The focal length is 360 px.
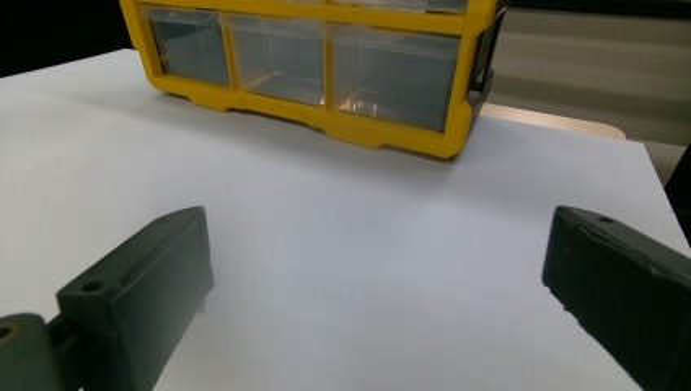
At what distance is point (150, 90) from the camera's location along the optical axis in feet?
1.542

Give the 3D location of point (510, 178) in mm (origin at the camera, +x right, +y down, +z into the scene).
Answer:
(144, -14, 306)

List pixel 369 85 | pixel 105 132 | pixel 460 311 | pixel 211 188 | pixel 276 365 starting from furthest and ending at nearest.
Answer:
pixel 105 132 → pixel 369 85 → pixel 211 188 → pixel 460 311 → pixel 276 365

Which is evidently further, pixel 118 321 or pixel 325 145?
pixel 325 145

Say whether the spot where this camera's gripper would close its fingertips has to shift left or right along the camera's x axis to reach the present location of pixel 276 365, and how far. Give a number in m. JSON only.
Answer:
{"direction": "left", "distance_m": 0.042}

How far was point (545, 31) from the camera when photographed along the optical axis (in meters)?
1.264

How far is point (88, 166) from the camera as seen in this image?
0.311 metres

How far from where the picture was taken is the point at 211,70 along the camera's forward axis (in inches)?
16.18

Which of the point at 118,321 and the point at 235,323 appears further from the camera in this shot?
the point at 235,323

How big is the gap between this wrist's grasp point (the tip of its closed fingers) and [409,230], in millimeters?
143

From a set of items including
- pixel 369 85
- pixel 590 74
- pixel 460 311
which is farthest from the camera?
pixel 590 74

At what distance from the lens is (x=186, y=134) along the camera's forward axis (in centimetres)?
36.7

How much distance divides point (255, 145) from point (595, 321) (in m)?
0.316

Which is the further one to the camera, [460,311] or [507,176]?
[507,176]

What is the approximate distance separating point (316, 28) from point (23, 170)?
284 millimetres

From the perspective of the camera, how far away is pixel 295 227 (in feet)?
0.820

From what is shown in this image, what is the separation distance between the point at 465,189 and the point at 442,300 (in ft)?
0.392

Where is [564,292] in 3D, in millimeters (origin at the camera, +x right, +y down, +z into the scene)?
(52, 23, 83)

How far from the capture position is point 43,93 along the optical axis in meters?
0.456

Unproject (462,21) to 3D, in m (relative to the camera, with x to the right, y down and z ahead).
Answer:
(0.085, -0.126, 0.255)

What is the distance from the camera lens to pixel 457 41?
264 millimetres

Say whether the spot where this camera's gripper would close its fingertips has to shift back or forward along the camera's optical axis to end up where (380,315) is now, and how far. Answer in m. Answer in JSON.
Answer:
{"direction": "forward", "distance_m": 0.080}

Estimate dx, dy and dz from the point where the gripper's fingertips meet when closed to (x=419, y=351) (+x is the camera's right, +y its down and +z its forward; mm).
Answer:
(28, 71, 63)

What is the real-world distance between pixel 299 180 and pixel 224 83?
0.626ft

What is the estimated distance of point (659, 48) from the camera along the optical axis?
3.791 ft

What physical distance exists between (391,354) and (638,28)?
1.492 m

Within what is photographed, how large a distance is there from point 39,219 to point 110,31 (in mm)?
901
